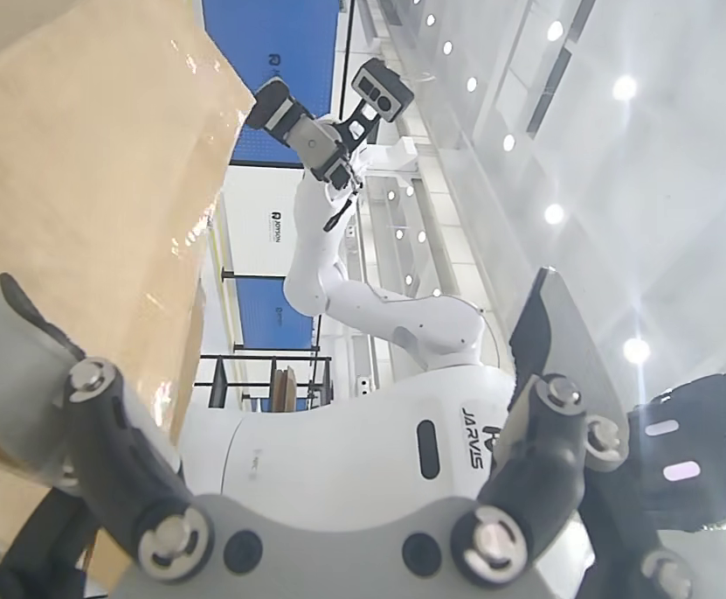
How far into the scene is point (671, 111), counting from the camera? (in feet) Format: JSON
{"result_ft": 11.6}
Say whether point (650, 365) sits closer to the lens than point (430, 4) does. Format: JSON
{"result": true}
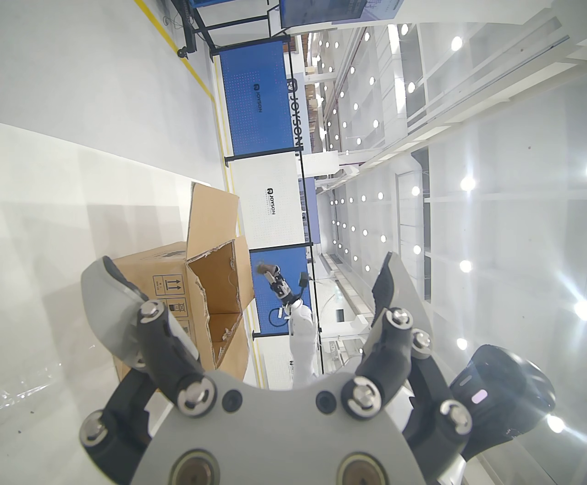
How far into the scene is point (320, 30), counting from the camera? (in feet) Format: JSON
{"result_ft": 8.8}
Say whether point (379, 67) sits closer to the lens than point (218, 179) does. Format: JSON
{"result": false}
